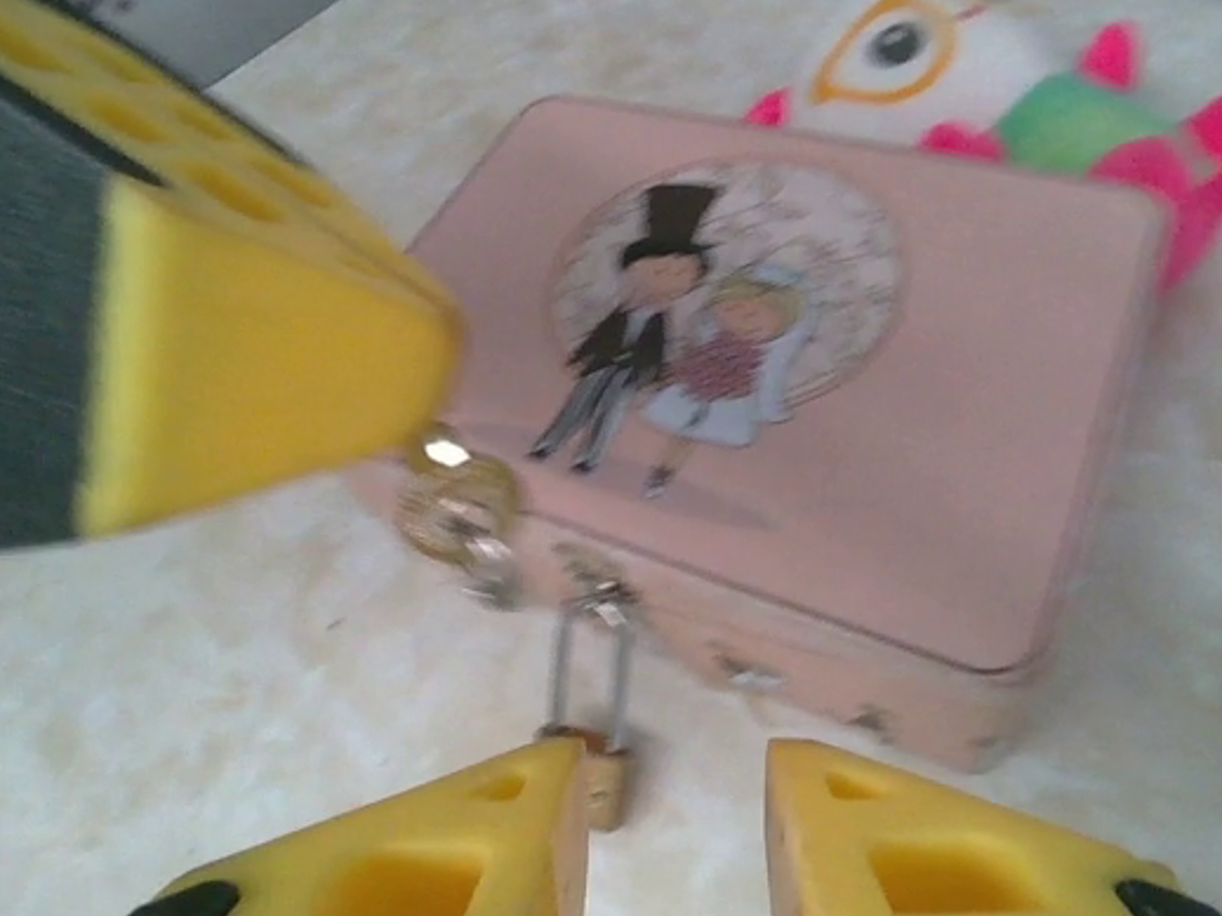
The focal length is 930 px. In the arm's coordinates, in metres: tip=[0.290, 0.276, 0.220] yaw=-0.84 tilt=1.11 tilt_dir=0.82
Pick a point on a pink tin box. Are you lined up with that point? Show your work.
Pink tin box: pixel (804, 377)
Spot straight below the gripper: below the image
Error right in the image ≈ 0.019 m
Error up in the image ≈ 0.151 m
Image right, in the arm's axes = (cos(yaw), sin(yaw)) = (cos(-0.84), sin(-0.84)) = (0.667, -0.745)
Image up, in the arm's axes = (-sin(yaw), cos(yaw)) = (0.745, 0.667)
Move = error right * image right + error up * image up = 0.019 * (0.667, -0.745) + 0.151 * (0.745, 0.667) = (0.125, 0.087) m
Target = tip + move = (0.290, 0.276) + (0.125, 0.087) = (0.415, 0.363) m
Distance to move = sqrt(0.125^2 + 0.087^2) = 0.152 m
Lined up (within 0.02 m)? 0.152 >= 0.02, so no
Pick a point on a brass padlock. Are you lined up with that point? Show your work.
Brass padlock: pixel (611, 601)
Spot straight below the gripper: below the image
Error right in the image ≈ -0.045 m
Error up in the image ≈ 0.101 m
Image right, in the arm's axes = (cos(yaw), sin(yaw)) = (cos(-0.84), sin(-0.84)) = (0.667, -0.745)
Image up, in the arm's axes = (-sin(yaw), cos(yaw)) = (0.745, 0.667)
Move = error right * image right + error up * image up = -0.045 * (0.667, -0.745) + 0.101 * (0.745, 0.667) = (0.045, 0.101) m
Target = tip + move = (0.290, 0.276) + (0.045, 0.101) = (0.335, 0.377) m
Distance to move = sqrt(0.045^2 + 0.101^2) = 0.111 m
Lined up (within 0.02 m)? 0.111 >= 0.02, so no
